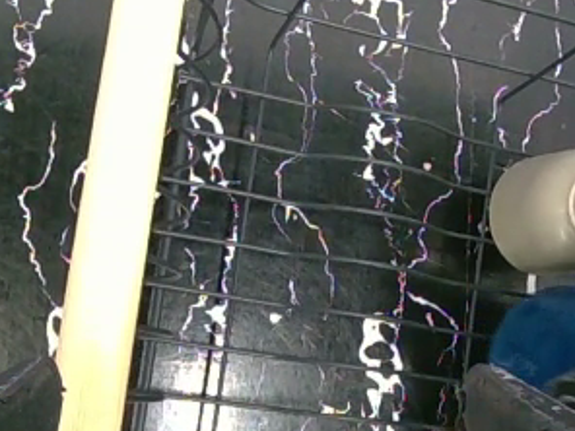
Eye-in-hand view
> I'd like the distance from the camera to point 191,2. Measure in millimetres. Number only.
420
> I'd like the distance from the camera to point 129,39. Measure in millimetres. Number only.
201
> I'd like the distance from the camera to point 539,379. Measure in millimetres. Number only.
346
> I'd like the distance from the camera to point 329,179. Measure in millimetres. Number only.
422
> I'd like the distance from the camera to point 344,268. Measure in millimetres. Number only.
416
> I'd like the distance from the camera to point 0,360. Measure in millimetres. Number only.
359
